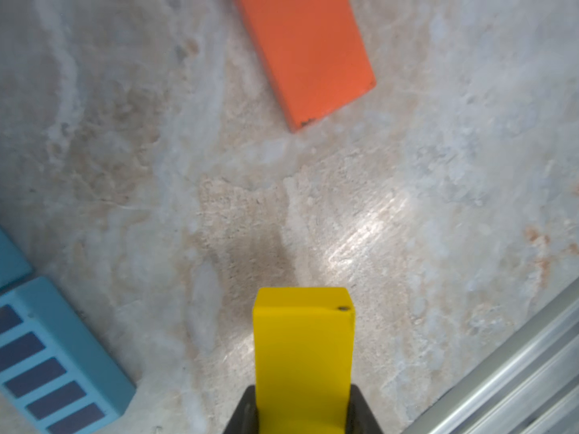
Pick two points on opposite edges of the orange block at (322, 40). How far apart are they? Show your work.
Actual size ≈ 3.1 cm
Endpoints: (264, 66), (357, 25)
Size in the image = √((357 − 264)² + (66 − 25)²) = 102 px
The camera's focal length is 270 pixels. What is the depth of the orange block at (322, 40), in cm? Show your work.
Distance = focal length × actual size ÷ size in the image = 270 × 3.1 ÷ 102 = 8.2 cm
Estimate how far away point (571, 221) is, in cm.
12.7
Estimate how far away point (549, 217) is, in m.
0.125
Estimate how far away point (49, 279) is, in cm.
10.3
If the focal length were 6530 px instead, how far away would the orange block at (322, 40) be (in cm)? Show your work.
Distance = focal length × actual size ÷ size in the image = 6530 × 3.1 ÷ 102 = 198.5 cm
